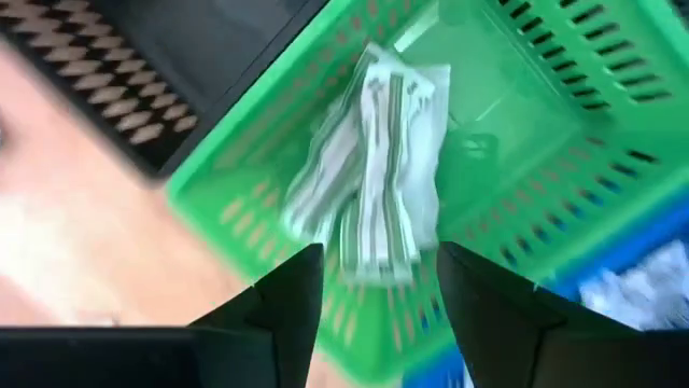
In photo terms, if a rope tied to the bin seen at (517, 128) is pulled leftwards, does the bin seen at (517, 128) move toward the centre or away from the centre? toward the centre
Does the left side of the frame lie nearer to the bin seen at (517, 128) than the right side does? no
